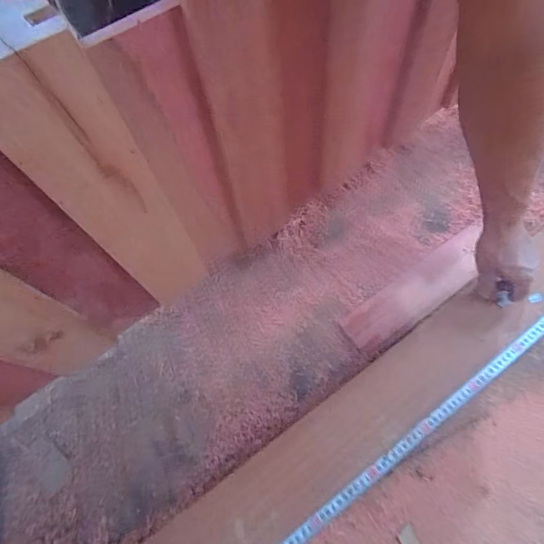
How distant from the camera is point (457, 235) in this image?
674 millimetres

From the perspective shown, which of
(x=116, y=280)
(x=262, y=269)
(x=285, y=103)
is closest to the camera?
(x=285, y=103)

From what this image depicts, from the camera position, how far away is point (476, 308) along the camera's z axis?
0.59 meters

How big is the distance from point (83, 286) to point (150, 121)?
0.21m

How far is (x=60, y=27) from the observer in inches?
8.89

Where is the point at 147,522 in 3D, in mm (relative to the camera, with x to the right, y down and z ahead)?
(-165, 337, 561)

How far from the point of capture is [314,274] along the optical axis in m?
0.67

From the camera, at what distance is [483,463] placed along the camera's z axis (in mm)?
557

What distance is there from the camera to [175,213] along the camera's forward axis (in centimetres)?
41.7

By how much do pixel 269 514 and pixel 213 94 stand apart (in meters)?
0.51

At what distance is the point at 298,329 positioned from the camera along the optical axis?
64.3 centimetres

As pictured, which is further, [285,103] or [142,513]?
[142,513]

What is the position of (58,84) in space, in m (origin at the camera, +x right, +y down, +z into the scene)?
(-0.129, -0.115, 0.243)

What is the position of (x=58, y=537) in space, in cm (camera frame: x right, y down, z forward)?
(-28.4, 35.5, 56.7)

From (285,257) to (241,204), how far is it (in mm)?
223

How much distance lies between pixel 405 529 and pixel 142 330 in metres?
0.48

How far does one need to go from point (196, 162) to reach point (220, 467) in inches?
16.94

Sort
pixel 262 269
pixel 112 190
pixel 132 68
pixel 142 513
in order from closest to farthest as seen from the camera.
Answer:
1. pixel 132 68
2. pixel 112 190
3. pixel 142 513
4. pixel 262 269

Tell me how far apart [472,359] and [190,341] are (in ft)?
1.44

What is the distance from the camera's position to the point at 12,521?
58.3 centimetres

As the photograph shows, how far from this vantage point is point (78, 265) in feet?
1.32

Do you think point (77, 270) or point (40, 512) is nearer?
point (77, 270)

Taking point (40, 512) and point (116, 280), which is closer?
point (116, 280)
